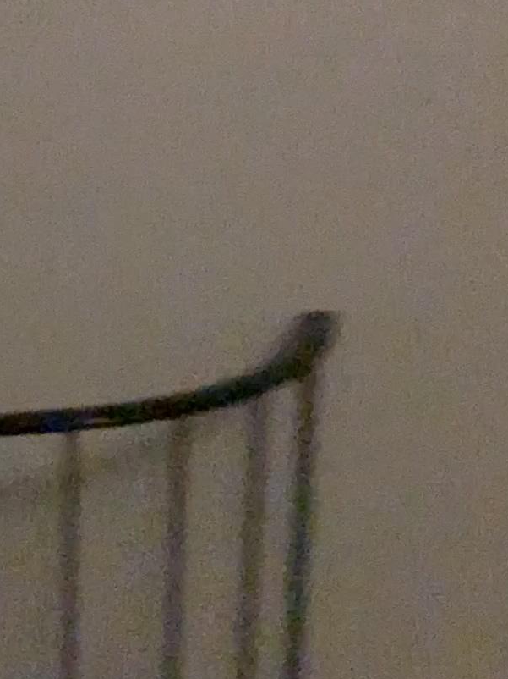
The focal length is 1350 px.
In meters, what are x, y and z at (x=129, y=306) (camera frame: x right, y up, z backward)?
(-0.18, 0.05, -1.96)

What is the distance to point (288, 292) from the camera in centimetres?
197

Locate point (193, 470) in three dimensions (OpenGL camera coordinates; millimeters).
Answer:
(-92, -198, -2045)

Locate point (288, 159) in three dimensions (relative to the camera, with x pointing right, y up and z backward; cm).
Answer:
(5, 25, -191)

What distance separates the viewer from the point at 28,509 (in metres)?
2.04

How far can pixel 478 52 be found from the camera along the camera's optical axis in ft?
6.19

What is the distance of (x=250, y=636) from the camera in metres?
2.14

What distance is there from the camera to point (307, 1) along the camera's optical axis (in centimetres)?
185

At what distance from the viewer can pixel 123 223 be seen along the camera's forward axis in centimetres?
192

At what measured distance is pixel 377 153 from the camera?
1.92 meters

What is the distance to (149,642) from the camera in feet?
6.97

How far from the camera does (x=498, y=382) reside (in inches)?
80.3
